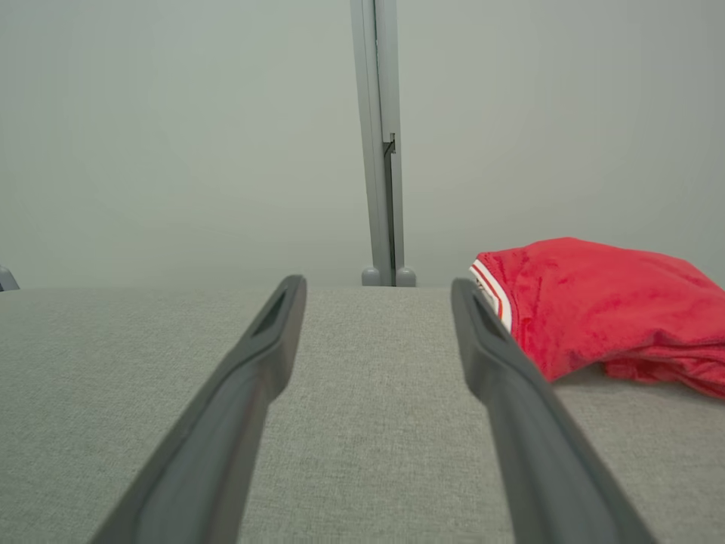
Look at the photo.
camera-to-point column 646, row 47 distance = 50.6 cm
viewer distance to point column 178, row 171 = 74.7 cm
sensor-to-point column 408, row 87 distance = 59.7 cm
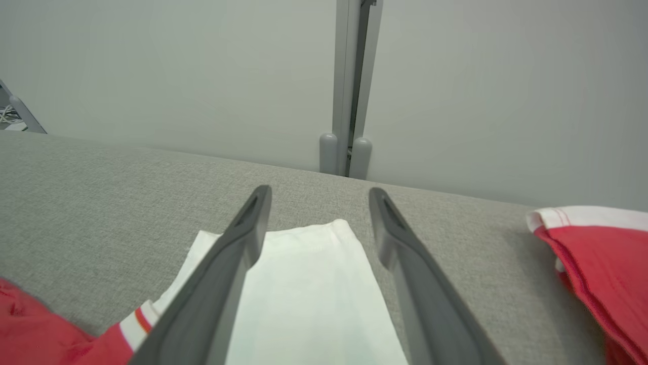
camera-to-point column 316, row 41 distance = 41.6 cm
viewer distance to point column 396, row 193 = 24.9 cm
sensor-to-point column 80, row 104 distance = 64.2 cm
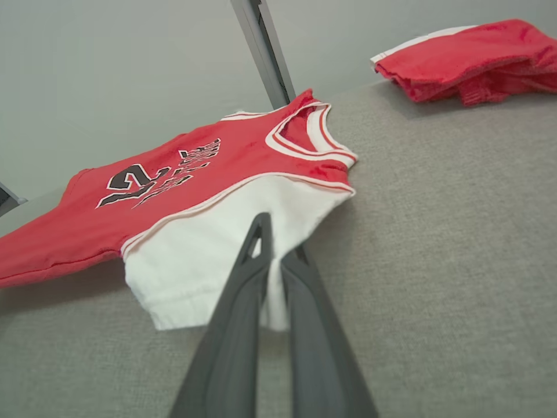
camera-to-point column 29, row 179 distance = 91.9 cm
viewer distance to point column 444, row 95 = 26.4 cm
sensor-to-point column 136, row 269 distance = 15.7 cm
